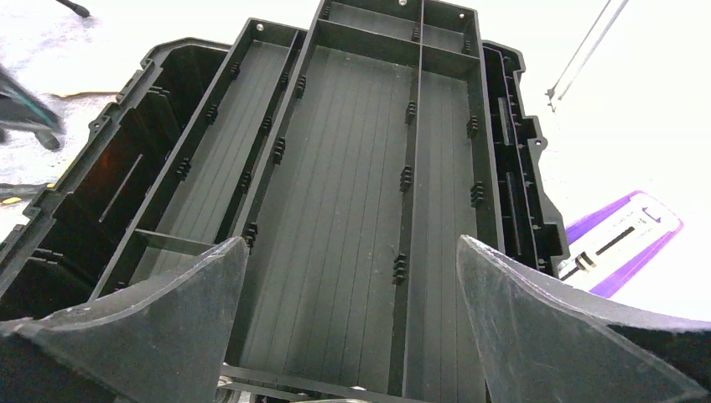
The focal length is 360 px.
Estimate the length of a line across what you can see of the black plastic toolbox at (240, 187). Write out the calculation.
Real size ≈ 43.3 cm
Edges: (64, 176), (555, 209)
Apparent size = √((555 − 64)² + (209 − 176)²) = 492 px
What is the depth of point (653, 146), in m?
0.447
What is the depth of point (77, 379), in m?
0.060
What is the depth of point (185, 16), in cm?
66.7
